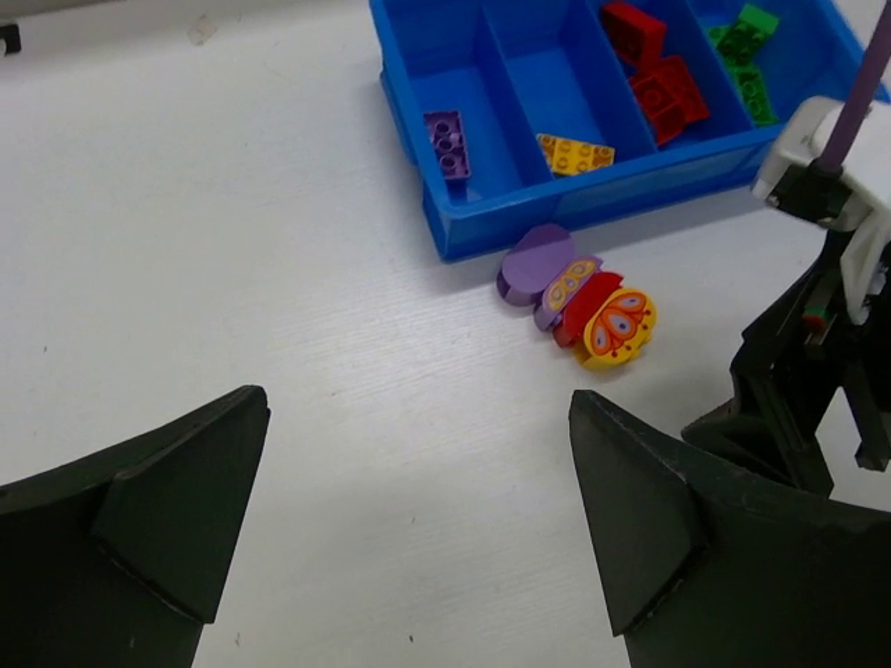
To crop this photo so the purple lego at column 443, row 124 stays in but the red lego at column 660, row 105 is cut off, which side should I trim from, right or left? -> Right
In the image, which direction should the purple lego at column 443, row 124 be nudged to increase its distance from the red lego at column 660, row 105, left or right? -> Left
